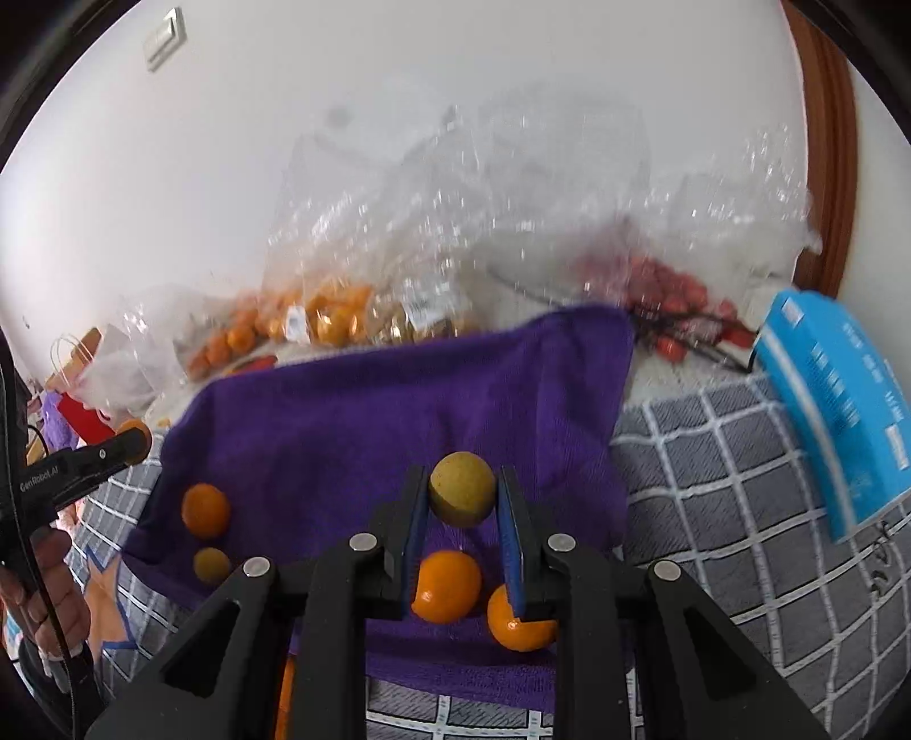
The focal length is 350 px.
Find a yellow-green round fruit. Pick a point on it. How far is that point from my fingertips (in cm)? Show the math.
Where the fingertips would meet: pixel (465, 484), depth ≈ 12.9 cm
Yellow-green round fruit: pixel (460, 490), depth ≈ 10.5 cm
Forward = object depth - fingertip depth = 10.5 - 12.9 = -2.4 cm
Right of the fingertips ≈ -0.2 cm
Down from the fingertips ≈ -0.5 cm
Total distance = sqrt(forward^2 + right^2 + down^2) = sqrt((-2.4)^2 + (-0.2)^2 + (-0.5)^2) = 2.5 cm
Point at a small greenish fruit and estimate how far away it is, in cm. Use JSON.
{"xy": [212, 563], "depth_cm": 16.2}
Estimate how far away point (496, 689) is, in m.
0.09
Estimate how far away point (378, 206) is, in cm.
29.9
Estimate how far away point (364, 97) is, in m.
0.26
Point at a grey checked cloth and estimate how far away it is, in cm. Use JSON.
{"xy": [713, 483], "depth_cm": 15.5}
